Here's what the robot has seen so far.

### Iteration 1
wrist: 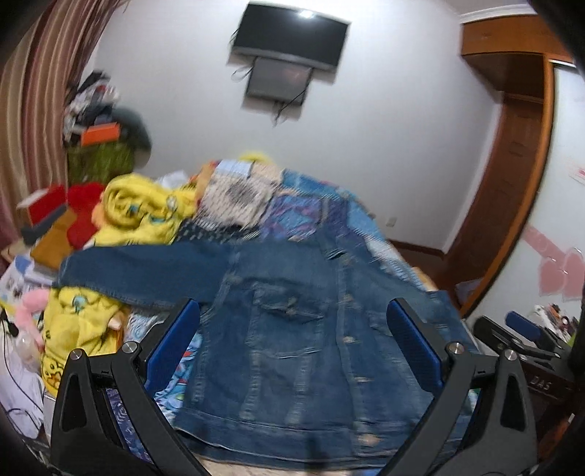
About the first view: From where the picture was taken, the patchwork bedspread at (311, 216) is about 0.72 m away.

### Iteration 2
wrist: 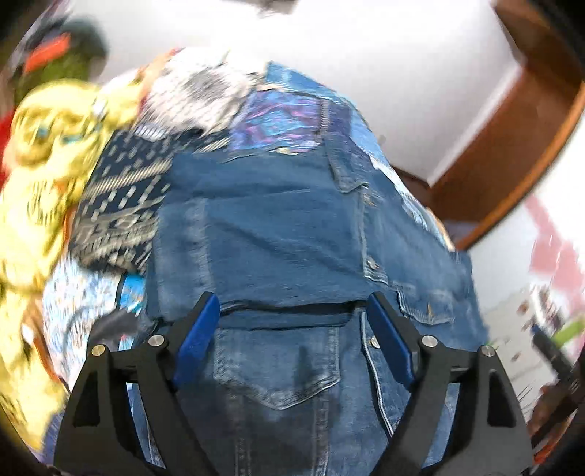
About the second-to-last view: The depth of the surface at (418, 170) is 1.66 m.
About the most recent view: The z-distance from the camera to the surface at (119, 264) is 0.19 m.
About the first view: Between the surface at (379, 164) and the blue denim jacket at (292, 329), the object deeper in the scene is the surface at (379, 164).
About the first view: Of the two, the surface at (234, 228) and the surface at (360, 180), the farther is the surface at (360, 180).
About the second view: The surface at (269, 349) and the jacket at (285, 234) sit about 0.11 m from each other.
